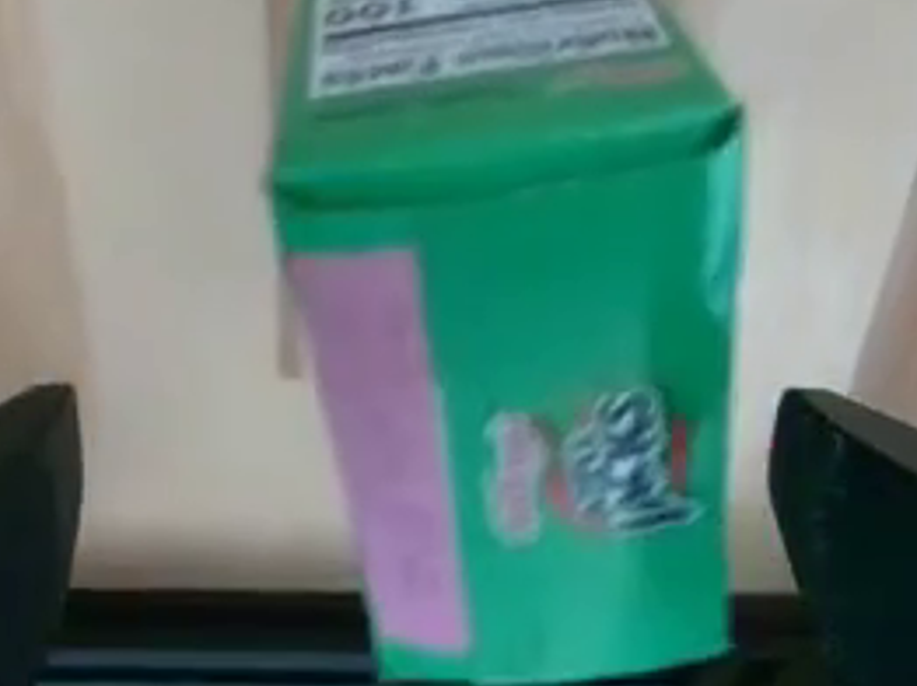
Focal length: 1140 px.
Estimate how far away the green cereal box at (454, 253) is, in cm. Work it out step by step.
Physical span ≈ 3.9 cm
Edge pixels: (281, 253), (740, 253)
Span in pixels = 740 - 281 = 459 px
Depth = focal length * physical span / span in pixels = 1140 * 3.9 / 459 = 9.7 cm
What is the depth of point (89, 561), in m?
0.29
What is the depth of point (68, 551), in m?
0.11
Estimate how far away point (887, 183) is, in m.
0.24
